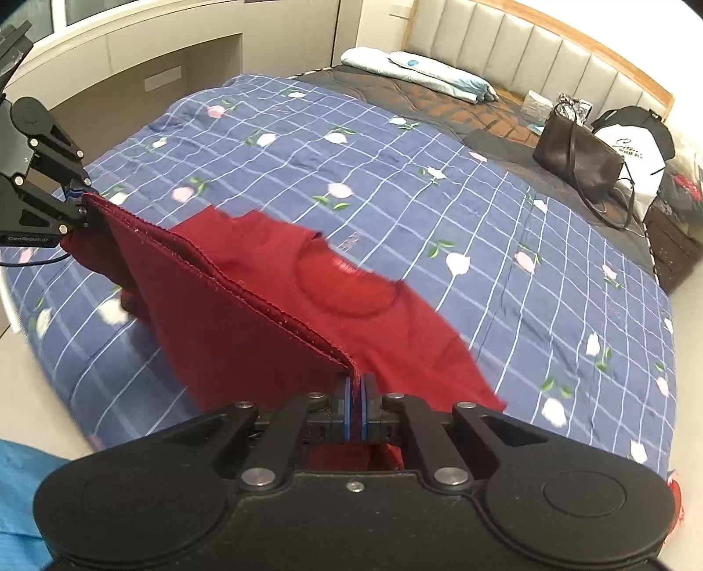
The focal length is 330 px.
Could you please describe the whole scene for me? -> A robot gripper at the bottom of the view and another at the left are holding up part of a red garment over a bed. The bed is covered with a blue sheet patterned with white grid lines and pale flowers. Behind it are a padded headboard, some folded light bedding and a few bags.
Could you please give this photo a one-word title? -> Folding
Looking at this photo, what's the depth of the shirt at [396, 316]? -> Approximately 437 millimeters.
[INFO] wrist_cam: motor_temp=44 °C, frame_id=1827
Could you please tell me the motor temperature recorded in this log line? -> The recorded motor temperature is 44 °C.
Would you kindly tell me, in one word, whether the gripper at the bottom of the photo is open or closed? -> Closed
